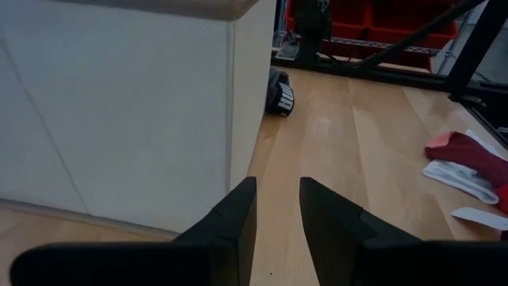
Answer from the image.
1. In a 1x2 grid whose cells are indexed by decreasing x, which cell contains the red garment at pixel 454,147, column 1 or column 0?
column 0
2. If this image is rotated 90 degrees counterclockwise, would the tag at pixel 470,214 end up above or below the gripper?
above
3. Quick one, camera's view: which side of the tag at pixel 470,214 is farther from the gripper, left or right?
right
